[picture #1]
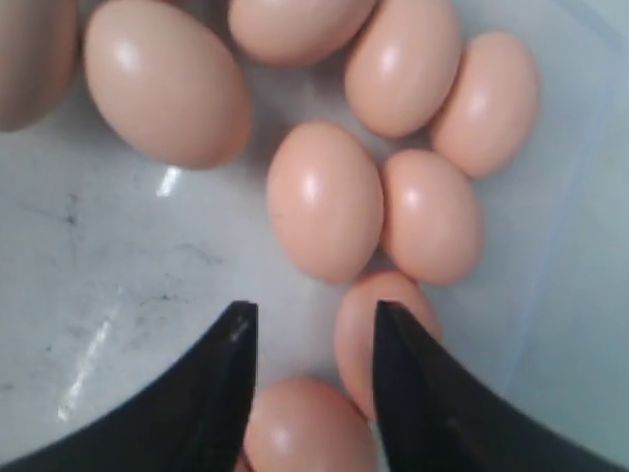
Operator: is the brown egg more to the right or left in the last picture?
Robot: Right.
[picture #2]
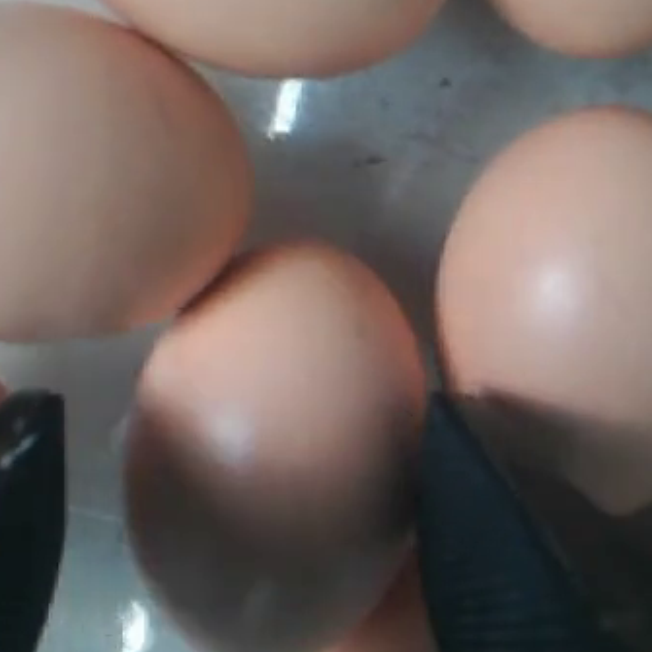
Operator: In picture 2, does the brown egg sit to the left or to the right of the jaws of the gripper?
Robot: Left.
